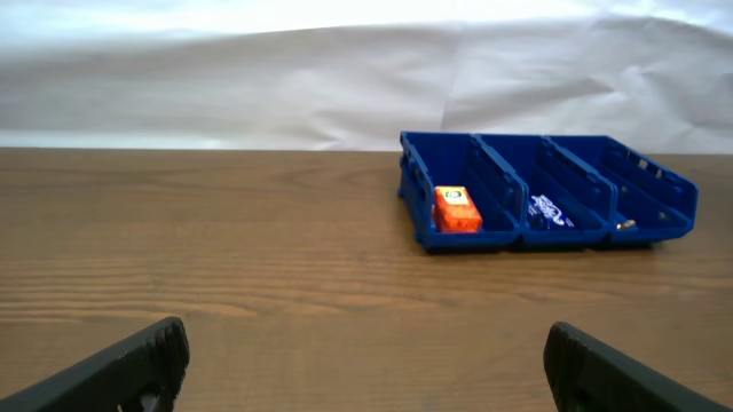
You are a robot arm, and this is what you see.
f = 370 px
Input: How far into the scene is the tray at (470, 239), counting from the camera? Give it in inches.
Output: 15 inches
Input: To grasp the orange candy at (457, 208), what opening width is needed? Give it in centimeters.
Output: 5 centimeters
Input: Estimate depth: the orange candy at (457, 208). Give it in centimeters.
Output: 40 centimeters
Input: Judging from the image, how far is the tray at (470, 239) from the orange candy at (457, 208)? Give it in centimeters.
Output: 4 centimeters
